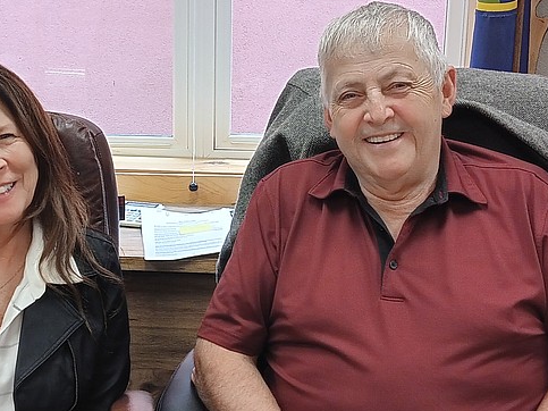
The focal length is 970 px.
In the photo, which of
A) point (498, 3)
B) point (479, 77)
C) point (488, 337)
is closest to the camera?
point (488, 337)

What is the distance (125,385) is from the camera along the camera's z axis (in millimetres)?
1610

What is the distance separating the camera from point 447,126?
177 centimetres

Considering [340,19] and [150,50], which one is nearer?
[340,19]

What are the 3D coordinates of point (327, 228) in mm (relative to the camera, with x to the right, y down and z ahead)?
(86, 38, 1602)

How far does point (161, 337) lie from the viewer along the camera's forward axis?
222cm

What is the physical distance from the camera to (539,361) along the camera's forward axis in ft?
5.14

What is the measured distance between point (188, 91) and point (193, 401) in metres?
1.31

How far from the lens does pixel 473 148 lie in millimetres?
1692

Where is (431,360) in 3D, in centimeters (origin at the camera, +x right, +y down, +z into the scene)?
(24, 23, 150)

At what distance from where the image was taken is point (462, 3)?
8.45 feet

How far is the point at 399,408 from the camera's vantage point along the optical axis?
150cm

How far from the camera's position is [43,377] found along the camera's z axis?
4.92ft

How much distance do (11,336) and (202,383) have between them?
31 cm

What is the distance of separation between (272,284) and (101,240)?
298 millimetres

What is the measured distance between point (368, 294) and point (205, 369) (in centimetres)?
29

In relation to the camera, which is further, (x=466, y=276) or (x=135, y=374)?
(x=135, y=374)

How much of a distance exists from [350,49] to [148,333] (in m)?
0.96

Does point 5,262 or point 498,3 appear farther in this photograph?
point 498,3

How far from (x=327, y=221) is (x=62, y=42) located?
1320 mm

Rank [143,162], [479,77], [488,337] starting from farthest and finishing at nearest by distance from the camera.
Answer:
[143,162] > [479,77] > [488,337]

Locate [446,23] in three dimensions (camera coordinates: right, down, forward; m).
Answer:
(0.45, -0.48, 2.61)

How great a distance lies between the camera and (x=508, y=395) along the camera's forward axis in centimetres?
153
